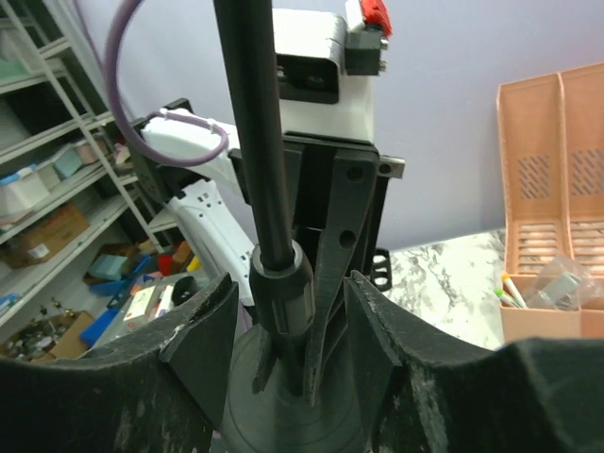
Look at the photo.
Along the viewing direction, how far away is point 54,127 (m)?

About 2.253 meters.

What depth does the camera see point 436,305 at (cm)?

62.2 centimeters or so.

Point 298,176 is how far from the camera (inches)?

I'd say 7.4 inches.

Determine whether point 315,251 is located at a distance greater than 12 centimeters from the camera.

yes

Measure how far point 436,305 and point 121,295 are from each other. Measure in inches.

87.4 inches or so.

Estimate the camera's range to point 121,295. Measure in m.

2.330 meters from the camera.

